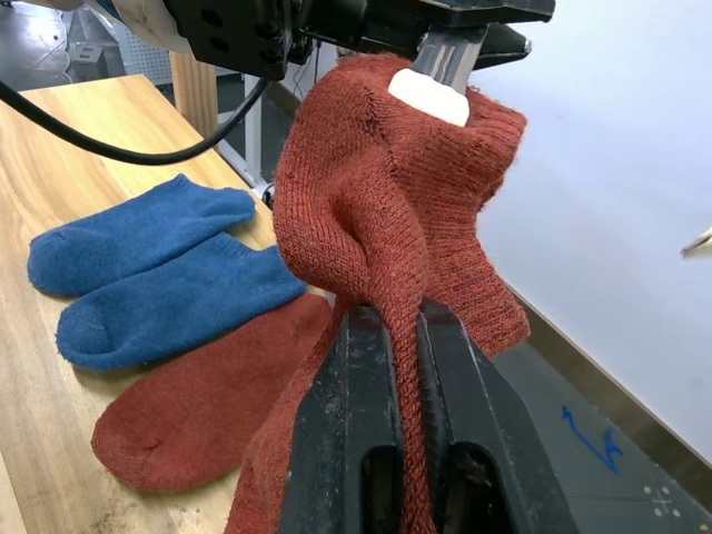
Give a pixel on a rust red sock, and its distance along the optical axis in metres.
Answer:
(391,211), 0.104 metres

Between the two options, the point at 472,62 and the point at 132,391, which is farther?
the point at 132,391

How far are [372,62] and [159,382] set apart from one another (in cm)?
23.2

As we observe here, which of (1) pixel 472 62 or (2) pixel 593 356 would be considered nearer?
(1) pixel 472 62

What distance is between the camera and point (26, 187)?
37.7 centimetres

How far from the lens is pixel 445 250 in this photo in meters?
0.12

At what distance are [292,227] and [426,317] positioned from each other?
42 mm

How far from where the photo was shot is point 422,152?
10.8cm

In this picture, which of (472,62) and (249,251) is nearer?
(472,62)

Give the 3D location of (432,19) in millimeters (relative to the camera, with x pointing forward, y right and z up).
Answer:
(134, 24, 76)

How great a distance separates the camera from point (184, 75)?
0.48m

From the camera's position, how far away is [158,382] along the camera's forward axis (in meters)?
0.27

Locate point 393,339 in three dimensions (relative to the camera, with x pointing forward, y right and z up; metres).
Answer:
(0.082, 0.007, -0.014)

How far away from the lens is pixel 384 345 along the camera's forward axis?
7.5 centimetres

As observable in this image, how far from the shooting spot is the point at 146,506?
0.743 ft

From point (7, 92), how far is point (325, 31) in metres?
0.12

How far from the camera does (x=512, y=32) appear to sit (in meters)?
0.15

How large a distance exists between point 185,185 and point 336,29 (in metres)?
0.29
